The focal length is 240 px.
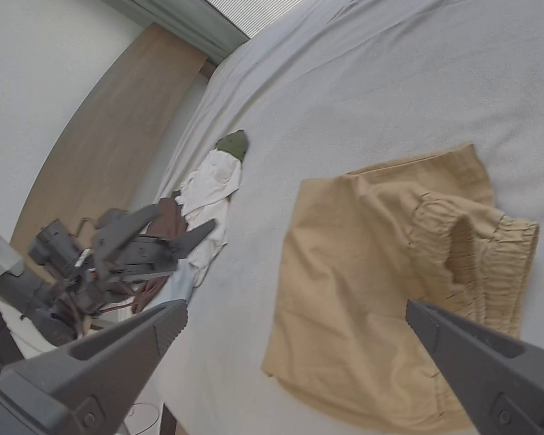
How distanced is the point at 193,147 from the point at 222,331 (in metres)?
0.675

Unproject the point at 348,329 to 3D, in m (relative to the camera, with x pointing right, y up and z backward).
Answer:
(0.061, -0.094, -0.181)

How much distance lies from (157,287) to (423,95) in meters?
0.615

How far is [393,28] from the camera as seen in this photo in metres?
0.305

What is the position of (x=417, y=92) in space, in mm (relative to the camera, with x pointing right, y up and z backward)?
(187, 158, -243)

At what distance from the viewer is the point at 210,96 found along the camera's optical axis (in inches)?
38.77

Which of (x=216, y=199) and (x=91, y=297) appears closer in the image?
(x=91, y=297)

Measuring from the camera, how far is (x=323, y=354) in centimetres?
18.8

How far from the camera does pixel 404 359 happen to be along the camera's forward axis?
149 mm

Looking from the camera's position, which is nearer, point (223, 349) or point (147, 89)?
point (223, 349)

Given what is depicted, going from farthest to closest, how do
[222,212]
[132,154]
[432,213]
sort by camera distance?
[132,154] > [222,212] > [432,213]

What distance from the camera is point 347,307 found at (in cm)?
19.7

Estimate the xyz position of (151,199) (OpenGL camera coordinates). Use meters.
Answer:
(-0.532, 0.067, -0.991)

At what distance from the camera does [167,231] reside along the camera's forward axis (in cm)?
57.1

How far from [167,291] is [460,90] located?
24.47 inches

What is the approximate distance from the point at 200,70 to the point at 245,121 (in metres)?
0.941

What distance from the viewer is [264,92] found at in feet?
1.890

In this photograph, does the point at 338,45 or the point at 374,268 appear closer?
the point at 374,268

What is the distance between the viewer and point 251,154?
1.644 feet

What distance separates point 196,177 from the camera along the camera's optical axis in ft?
1.842

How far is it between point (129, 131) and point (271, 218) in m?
0.930

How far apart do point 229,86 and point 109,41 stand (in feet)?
2.636

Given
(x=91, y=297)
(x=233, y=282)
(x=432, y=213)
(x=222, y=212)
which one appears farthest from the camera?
(x=222, y=212)
